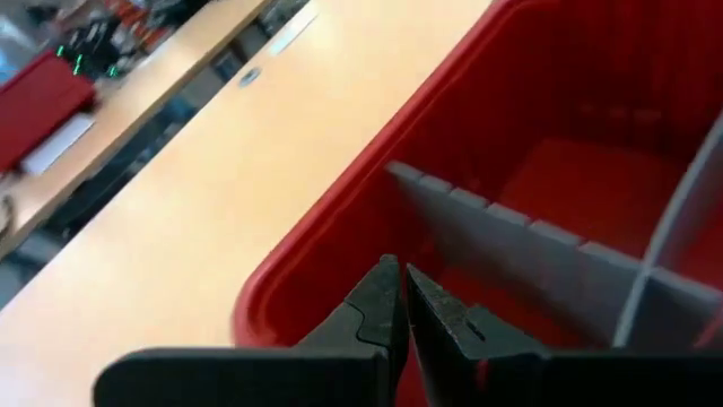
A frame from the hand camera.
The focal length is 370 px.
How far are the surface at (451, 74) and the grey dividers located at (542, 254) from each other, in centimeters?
approx 19.4 centimeters
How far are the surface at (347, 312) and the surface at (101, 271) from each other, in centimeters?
approx 88.6 centimeters
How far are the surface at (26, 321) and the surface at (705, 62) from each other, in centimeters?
approx 118.0 centimeters
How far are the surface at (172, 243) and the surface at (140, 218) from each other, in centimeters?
approx 19.1 centimeters
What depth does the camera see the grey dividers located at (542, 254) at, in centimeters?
Maybe 24.9 centimeters.
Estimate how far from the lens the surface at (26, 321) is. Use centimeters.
77.9 centimeters from the camera.
